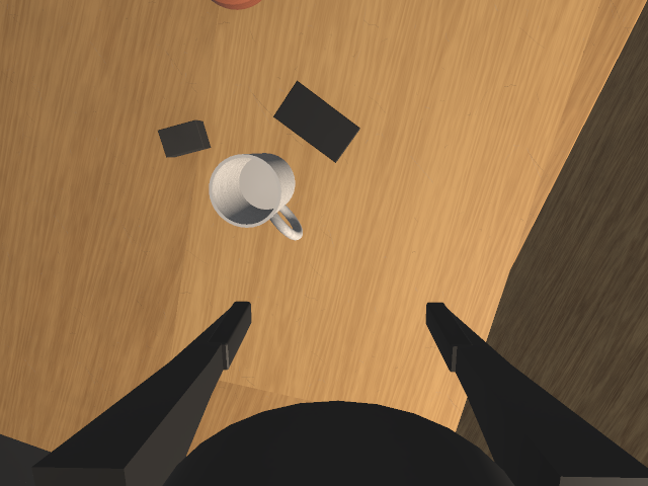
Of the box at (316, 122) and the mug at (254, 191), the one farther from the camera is the mug.
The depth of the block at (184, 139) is 45 cm.
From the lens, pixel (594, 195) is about 78 cm away.
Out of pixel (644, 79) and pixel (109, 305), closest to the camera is pixel (109, 305).
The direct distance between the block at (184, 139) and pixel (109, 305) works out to 24 cm.
